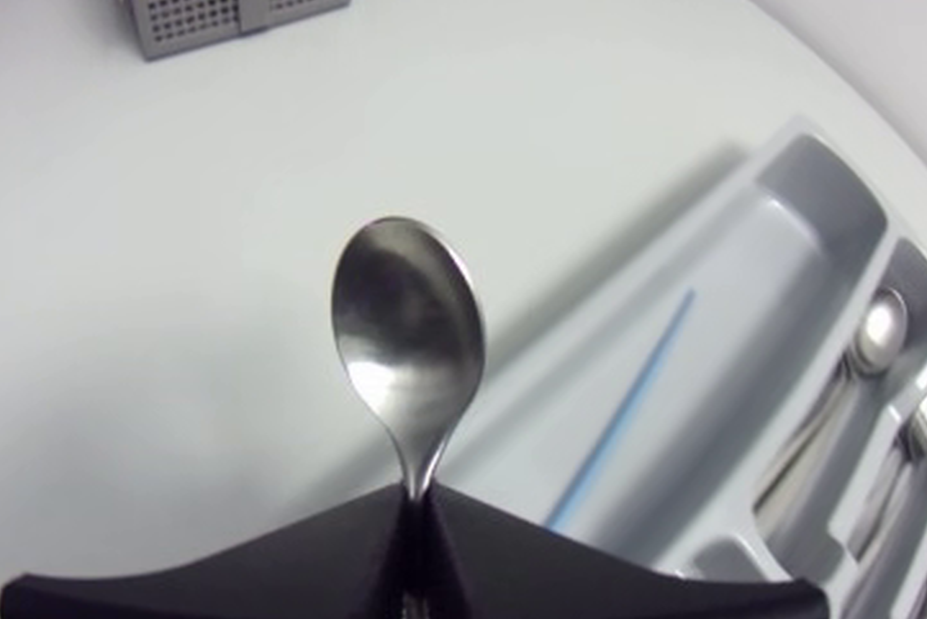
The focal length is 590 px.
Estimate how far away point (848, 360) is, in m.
0.263
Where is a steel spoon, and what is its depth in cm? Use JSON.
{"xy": [401, 355], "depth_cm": 10.3}
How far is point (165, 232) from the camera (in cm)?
25.3
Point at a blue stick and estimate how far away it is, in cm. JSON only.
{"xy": [630, 404], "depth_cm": 24.1}
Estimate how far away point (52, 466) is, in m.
0.200
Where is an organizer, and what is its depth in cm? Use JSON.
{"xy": [794, 219], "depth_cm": 31.1}
